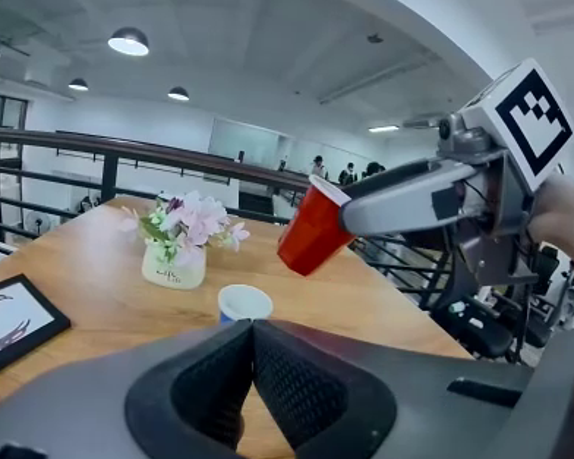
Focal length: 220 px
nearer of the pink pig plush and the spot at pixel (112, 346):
not in the image
